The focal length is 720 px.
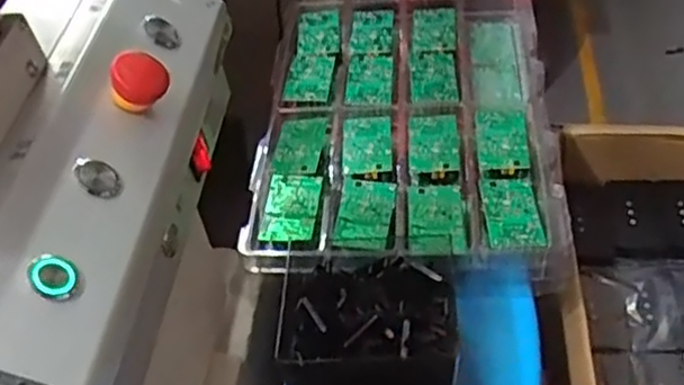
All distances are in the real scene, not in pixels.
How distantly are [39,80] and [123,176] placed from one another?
67 mm

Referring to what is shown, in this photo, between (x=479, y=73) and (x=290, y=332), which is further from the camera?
(x=479, y=73)

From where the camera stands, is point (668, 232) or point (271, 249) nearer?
point (271, 249)

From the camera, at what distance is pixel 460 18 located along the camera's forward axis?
1020 millimetres

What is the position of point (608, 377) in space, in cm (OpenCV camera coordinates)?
(33.4, 23.2, 86.9)

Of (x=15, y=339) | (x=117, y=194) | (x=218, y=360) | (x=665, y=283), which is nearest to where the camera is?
(x=15, y=339)

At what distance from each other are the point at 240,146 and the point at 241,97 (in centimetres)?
10.2

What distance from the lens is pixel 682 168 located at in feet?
3.288

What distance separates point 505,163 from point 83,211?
1.892 feet

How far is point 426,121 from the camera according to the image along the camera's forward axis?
2.899 ft

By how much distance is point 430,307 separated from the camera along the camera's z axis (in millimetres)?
668

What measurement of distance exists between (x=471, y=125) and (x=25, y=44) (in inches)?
23.13

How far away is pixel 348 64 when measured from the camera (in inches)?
38.20

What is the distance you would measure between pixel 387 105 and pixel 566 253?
29.3 centimetres

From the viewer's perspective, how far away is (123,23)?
431mm

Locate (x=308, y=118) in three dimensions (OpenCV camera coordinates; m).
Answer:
(-0.041, -0.092, 0.919)

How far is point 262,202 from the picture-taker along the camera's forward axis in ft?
2.724

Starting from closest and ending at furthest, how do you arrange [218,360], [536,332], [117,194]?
1. [117,194]
2. [218,360]
3. [536,332]

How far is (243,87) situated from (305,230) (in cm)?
56.1

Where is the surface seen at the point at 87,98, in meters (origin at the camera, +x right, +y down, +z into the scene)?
(-0.132, -0.048, 0.389)

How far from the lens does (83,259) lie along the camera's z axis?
1.098ft

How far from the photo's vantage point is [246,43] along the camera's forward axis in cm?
123.9

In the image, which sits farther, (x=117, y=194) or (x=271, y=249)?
(x=271, y=249)
